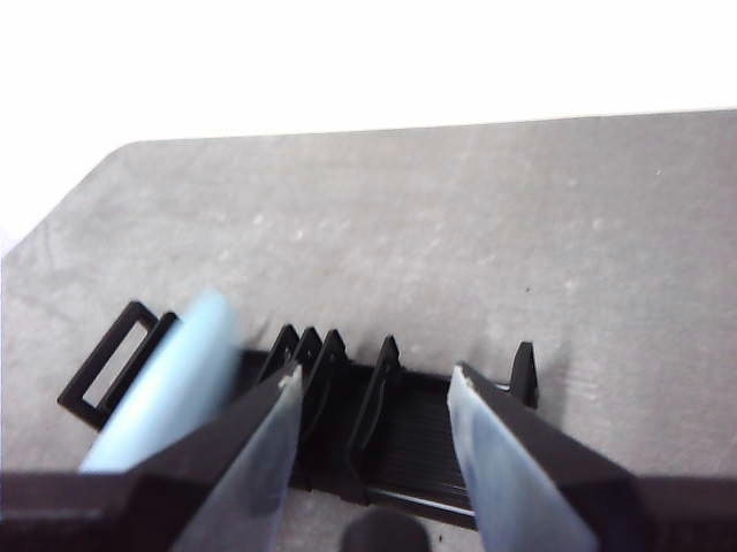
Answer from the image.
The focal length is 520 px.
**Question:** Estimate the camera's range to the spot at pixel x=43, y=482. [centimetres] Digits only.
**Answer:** 6

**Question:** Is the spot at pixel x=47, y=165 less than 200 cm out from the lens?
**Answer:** Yes

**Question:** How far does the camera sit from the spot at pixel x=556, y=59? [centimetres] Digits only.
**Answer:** 63

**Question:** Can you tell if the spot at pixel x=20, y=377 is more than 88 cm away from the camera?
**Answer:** No

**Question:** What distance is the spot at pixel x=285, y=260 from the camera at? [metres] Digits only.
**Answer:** 0.64

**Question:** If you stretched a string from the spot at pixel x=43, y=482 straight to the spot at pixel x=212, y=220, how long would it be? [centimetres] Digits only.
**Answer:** 72

